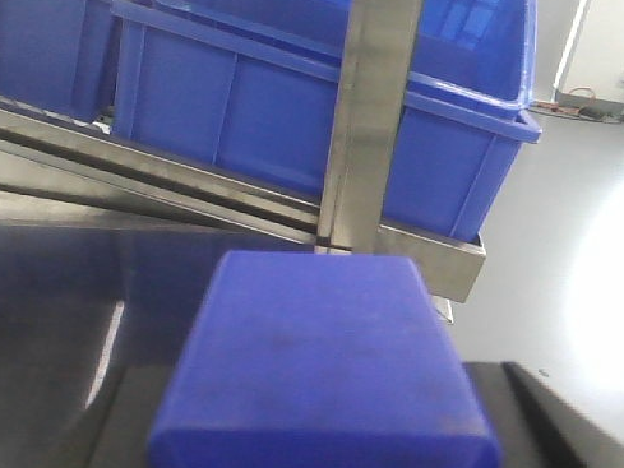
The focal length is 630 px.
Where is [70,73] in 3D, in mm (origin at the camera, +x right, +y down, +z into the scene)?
(-284, -190, 757)

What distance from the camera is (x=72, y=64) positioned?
75.2cm

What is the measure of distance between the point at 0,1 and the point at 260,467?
0.79 meters

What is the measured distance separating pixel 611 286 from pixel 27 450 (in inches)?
85.47

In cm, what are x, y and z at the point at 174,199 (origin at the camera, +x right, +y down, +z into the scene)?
(-15.2, -3.8, 70.0)

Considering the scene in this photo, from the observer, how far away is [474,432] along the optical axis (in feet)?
0.23

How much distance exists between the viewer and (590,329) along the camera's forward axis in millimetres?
1940

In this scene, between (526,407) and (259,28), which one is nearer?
(526,407)

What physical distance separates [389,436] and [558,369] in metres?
1.83

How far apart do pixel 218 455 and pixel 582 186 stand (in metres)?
3.19

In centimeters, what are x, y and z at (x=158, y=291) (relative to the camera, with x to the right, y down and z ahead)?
(-13.3, 5.0, 55.4)

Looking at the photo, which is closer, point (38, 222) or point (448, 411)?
point (448, 411)

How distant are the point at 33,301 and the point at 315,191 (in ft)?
1.07

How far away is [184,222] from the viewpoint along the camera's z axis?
0.69 meters

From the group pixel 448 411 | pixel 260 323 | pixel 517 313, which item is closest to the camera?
pixel 448 411

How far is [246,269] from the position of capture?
11.5cm

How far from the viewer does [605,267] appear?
231.3cm

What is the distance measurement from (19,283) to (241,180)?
10.33 inches

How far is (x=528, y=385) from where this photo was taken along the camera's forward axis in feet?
0.33

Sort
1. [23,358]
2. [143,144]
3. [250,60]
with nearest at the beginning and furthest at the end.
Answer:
1. [23,358]
2. [250,60]
3. [143,144]

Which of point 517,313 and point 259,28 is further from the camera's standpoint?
point 517,313

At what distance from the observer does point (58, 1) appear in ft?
2.36

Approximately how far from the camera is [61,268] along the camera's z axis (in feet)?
1.86
